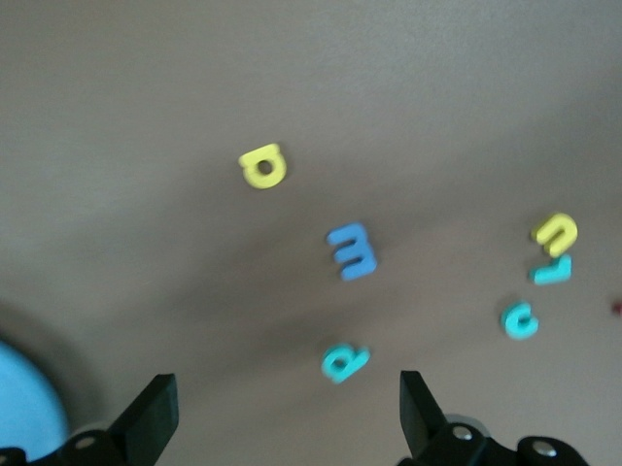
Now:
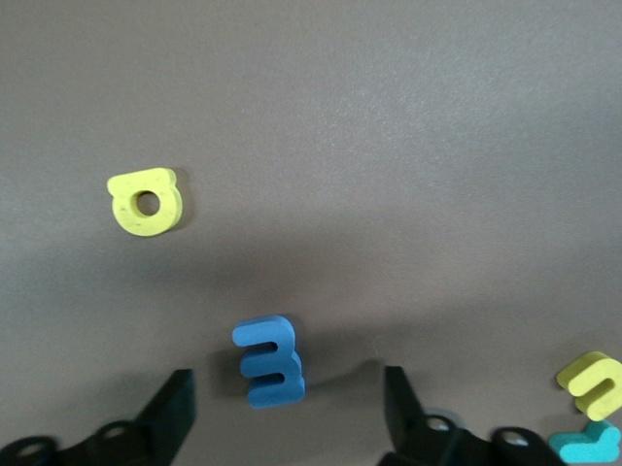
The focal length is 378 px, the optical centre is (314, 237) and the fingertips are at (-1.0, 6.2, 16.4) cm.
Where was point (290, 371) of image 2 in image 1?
[366, 255]
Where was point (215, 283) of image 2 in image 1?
[312, 209]
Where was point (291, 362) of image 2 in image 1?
[366, 249]
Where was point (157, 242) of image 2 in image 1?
[274, 190]
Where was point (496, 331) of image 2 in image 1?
[490, 209]
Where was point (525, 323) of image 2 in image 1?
[507, 202]
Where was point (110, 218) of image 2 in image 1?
[244, 180]
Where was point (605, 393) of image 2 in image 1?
[559, 238]
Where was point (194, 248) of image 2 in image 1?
[296, 189]
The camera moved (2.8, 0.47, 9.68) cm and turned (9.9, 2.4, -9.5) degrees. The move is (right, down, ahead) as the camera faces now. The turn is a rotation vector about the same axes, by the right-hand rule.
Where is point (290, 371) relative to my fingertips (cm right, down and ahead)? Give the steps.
In image 1: (366, 255)
Lens distortion: small
With the camera's turn undone = (366, 255) rotated by (-9.9, -2.4, 9.5) degrees = (342, 328)
Shift in x = 342 − 290 = 52 px
Pixels from centre = 342 − 314 = 28 px
Depth = (focal length × move right − pixels from centre × move ahead) / shift = (378 × 2.8 − 28 × 9.68) / 52 = (1058.4 − 271.04) / 52 = 787.36 / 52 = 15.1 cm
Right of the camera = (x − centre x) × depth / focal length = (290 − 314) × 15.1 / 378 = -1.0 cm
Down from the camera = (y − centre y) × depth / focal length = (371 − 237) × 15.1 / 378 = 5.4 cm
From the fingertips = (right, down, depth) − fingertips = (-1.0, 5.4, 15.1) − (-1.0, 6.2, 16.4) = (0.0, -0.8, -1.3) cm
Between the fingers? yes
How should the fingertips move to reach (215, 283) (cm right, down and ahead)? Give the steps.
In image 1: (312, 209)
Lens distortion: small
With the camera's turn undone = (312, 209) rotated by (-9.9, -2.4, 9.5) degrees = (295, 273)
Shift in x = 295 − 215 = 80 px
Pixels from centre = 295 − 314 = -19 px
Depth = (focal length × move right − pixels from centre × move ahead) / shift = (378 × 2.8 − (-19) × 9.68) / 80 = (1058.4 − (-183.92)) / 80 = 1242.32 / 80 = 15.5 cm
Right of the camera = (x − centre x) × depth / focal length = (215 − 314) × 15.5 / 378 = -4.1 cm
Down from the camera = (y − centre y) × depth / focal length = (283 − 237) × 15.5 / 378 = 1.9 cm
From the fingertips = (right, down, depth) − fingertips = (-4.1, 1.9, 15.5) − (-1.0, 6.2, 16.4) = (-3.1, -4.3, -0.9) cm
Between the fingers? no
